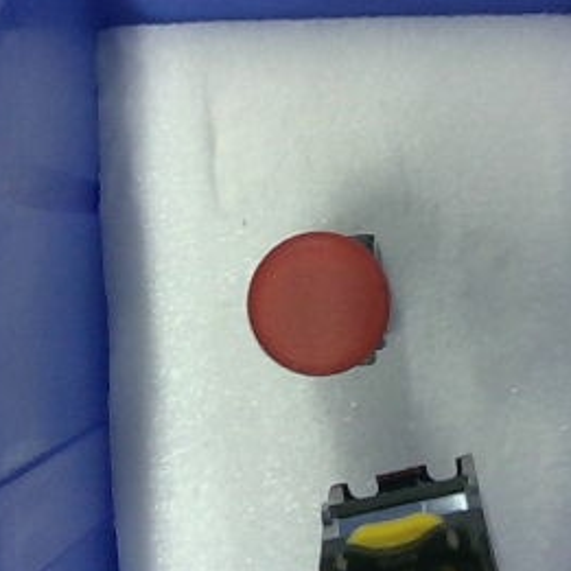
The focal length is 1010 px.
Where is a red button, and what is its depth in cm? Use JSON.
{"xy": [318, 294], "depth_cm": 26.7}
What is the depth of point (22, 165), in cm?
28.7
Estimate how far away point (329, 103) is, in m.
0.344
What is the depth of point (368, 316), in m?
0.266
